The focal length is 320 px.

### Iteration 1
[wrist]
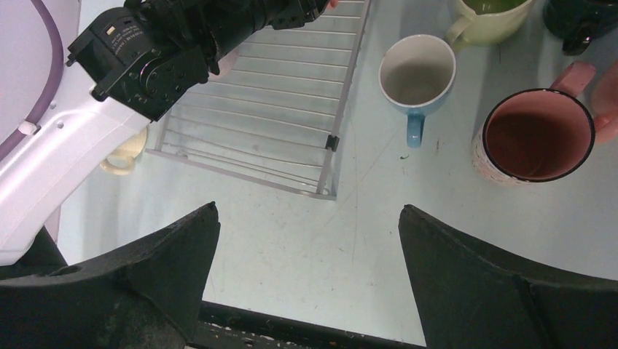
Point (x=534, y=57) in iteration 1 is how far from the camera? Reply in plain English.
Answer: 39.1 centimetres, roughly.

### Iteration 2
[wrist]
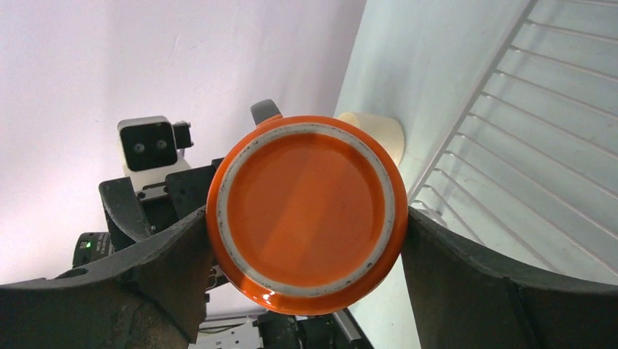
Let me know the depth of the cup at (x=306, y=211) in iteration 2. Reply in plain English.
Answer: It's 12.3 centimetres away.
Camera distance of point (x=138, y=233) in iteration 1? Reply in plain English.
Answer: Somewhere near 61.0 centimetres.
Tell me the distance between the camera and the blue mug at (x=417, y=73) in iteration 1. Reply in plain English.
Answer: Maybe 40.7 centimetres.
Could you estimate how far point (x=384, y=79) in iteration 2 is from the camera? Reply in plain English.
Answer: That's 54.4 centimetres.
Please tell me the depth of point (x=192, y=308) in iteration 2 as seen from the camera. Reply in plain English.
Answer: Point (x=192, y=308) in iteration 2 sits about 11.0 centimetres away.
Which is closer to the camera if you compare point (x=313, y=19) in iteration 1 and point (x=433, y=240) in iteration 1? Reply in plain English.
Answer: I'd say point (x=433, y=240) in iteration 1.
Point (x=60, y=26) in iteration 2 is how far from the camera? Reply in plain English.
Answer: I'd estimate 51.6 centimetres.
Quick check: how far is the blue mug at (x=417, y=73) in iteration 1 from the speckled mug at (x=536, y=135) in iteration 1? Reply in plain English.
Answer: 15.8 centimetres
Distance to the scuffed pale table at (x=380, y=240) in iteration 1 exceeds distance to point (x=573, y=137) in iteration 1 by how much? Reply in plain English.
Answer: The scuffed pale table at (x=380, y=240) in iteration 1 is 15.1 centimetres farther back.
